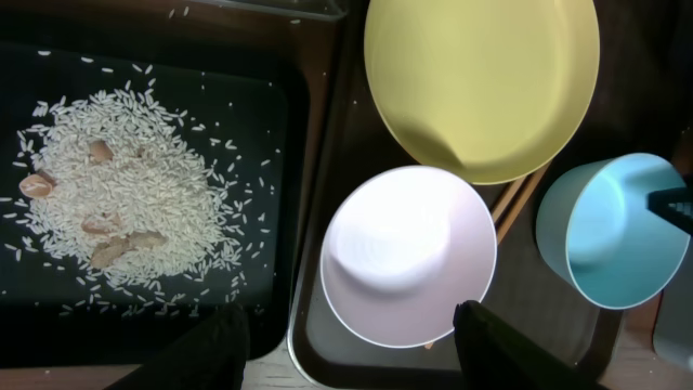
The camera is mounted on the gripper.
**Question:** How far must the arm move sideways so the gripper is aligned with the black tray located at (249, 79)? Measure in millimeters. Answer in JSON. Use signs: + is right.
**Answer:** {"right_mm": -65}

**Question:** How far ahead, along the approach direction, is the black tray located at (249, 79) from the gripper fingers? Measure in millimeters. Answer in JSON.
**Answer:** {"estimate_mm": 170}

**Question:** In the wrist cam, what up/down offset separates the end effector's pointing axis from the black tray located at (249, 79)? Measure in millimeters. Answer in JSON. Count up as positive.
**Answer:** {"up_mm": 39}

